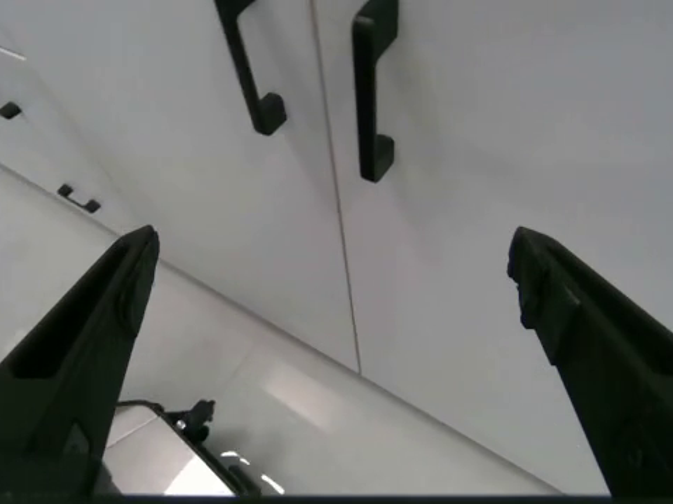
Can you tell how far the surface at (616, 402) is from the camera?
8.3 centimeters

